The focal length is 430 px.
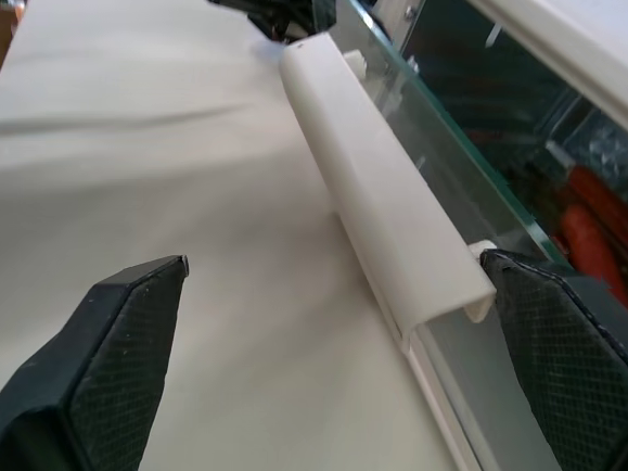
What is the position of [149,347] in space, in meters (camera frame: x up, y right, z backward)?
(-0.020, -0.030, -0.077)

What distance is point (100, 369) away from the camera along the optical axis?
0.061 m

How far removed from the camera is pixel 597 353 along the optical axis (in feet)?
0.204

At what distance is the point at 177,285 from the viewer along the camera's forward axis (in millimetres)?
94

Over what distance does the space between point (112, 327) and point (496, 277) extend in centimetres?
7.8

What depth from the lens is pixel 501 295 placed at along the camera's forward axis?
0.093m

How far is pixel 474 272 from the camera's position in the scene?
0.321 ft

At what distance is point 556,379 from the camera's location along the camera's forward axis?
71mm

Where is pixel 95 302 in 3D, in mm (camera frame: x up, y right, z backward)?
(-11, -36, -70)

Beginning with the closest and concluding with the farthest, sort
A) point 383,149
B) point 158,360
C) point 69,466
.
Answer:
1. point 69,466
2. point 158,360
3. point 383,149

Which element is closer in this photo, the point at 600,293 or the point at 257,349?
the point at 600,293

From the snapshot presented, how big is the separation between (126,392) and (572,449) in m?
0.072

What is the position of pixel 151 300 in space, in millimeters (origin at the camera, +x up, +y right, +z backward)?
(-12, -30, -78)

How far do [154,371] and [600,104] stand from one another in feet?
0.485

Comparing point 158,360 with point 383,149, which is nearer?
point 158,360

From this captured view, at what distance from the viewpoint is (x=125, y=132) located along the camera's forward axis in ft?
1.007

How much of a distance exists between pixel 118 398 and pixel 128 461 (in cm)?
1.2

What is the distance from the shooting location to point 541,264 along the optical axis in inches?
3.28

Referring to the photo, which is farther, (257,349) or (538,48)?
(257,349)

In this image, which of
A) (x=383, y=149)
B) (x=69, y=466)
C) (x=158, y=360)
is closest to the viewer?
(x=69, y=466)

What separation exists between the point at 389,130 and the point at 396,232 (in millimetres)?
39

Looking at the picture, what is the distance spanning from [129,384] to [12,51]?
381mm

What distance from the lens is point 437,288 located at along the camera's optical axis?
0.096 m
